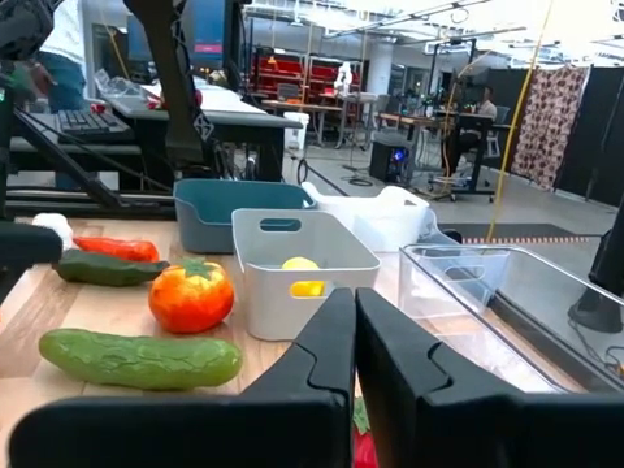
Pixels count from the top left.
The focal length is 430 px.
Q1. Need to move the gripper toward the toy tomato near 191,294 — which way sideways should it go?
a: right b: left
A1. b

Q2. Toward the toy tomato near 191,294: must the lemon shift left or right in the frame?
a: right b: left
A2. b

